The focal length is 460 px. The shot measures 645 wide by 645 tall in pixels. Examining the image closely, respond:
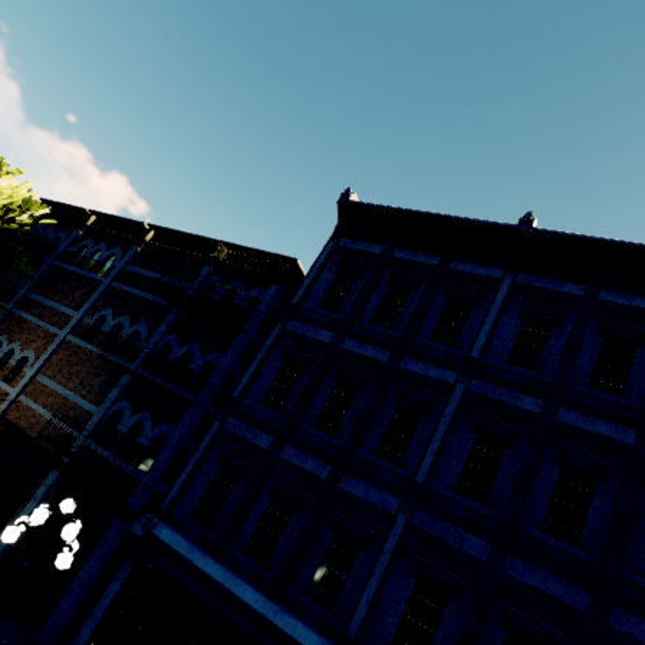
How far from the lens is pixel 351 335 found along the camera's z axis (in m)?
11.5

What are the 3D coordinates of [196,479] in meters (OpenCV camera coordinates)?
(-2.99, 3.74, 10.73)

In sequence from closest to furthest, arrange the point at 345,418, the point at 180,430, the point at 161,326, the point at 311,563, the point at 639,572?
the point at 639,572 → the point at 311,563 → the point at 345,418 → the point at 180,430 → the point at 161,326

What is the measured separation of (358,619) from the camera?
26.1ft

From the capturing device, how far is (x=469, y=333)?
10661 mm

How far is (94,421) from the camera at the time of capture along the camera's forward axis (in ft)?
45.1

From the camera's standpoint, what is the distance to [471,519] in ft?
27.8

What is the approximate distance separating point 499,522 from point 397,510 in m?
1.87

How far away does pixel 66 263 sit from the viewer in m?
19.3

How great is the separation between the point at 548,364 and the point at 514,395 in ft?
3.50

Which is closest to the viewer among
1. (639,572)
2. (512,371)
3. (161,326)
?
(639,572)

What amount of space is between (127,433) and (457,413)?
31.1 ft

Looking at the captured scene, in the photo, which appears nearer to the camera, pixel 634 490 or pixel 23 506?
pixel 634 490

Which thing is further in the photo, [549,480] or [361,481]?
[361,481]

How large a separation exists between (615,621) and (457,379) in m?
4.80

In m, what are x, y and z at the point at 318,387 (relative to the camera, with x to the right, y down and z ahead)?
(-0.10, 1.60, 11.00)

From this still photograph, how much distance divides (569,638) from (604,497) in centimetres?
238

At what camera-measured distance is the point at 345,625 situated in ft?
26.1

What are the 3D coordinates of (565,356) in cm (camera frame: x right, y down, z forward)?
(502, 75, 946)

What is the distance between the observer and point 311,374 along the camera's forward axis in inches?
439

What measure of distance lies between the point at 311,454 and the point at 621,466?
19.6ft

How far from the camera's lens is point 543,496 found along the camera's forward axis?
8.29 meters

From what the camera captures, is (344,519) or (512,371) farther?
(512,371)
